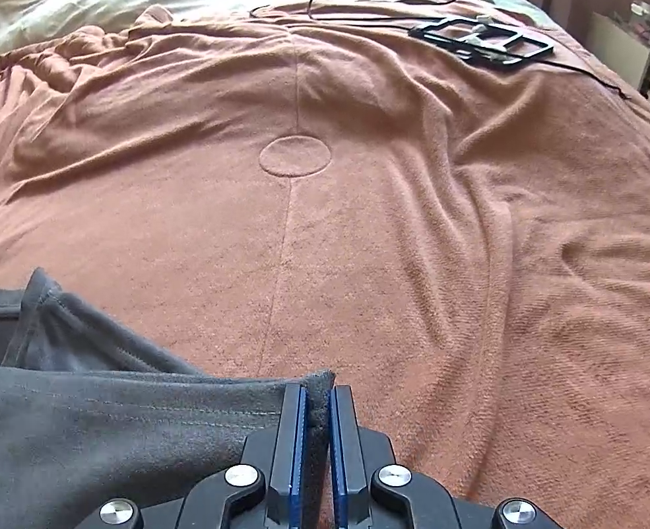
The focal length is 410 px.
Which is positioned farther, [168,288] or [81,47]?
[81,47]

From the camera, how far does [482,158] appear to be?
0.905ft

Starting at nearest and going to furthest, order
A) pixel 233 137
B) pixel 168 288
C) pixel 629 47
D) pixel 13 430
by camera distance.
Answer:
1. pixel 13 430
2. pixel 168 288
3. pixel 233 137
4. pixel 629 47

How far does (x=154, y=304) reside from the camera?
0.697ft

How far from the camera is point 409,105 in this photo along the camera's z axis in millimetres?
306

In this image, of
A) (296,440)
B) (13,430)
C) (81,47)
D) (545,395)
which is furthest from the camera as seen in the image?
(81,47)

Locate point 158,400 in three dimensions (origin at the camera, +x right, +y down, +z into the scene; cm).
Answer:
(-5.6, 4.5, 12.8)

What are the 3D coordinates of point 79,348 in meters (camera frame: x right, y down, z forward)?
(-0.124, 0.040, 0.183)

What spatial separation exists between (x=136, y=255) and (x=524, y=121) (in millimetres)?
294

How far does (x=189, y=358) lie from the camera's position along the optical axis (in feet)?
0.616

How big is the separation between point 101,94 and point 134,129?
0.086 m

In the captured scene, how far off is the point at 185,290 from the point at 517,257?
181 mm

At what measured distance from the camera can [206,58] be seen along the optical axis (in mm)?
366

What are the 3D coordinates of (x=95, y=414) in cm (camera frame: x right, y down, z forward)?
(-8.2, 5.2, 12.7)

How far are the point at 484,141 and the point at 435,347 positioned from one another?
0.566ft

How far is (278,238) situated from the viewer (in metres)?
0.239

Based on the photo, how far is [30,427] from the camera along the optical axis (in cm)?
12.6

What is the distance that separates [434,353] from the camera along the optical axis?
18.1 cm

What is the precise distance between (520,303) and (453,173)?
0.110 m

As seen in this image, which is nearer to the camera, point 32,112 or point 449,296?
point 449,296

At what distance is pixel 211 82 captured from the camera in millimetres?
346

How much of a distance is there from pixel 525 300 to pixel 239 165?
20.9 cm

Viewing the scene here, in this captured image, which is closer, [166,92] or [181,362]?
[181,362]
